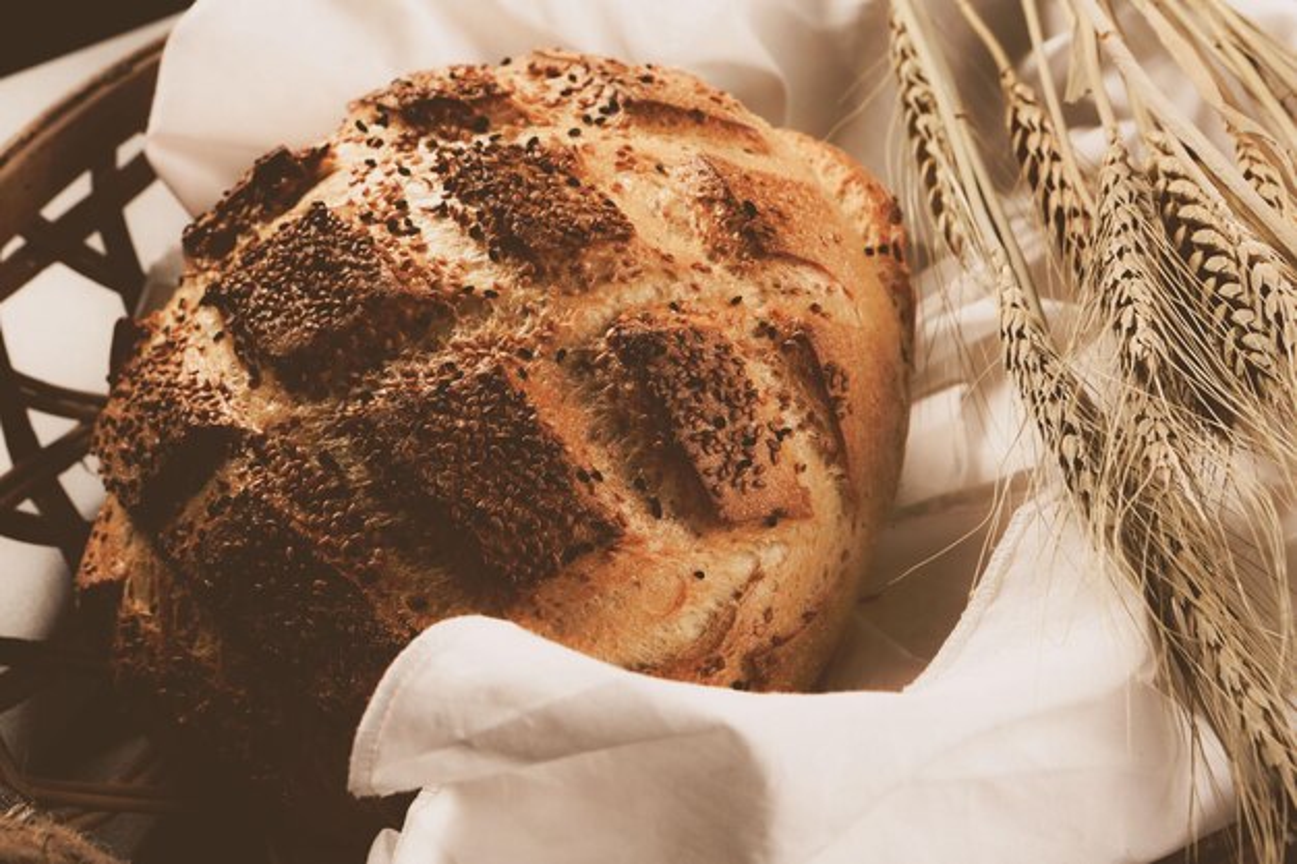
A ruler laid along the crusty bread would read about 0.220 m.
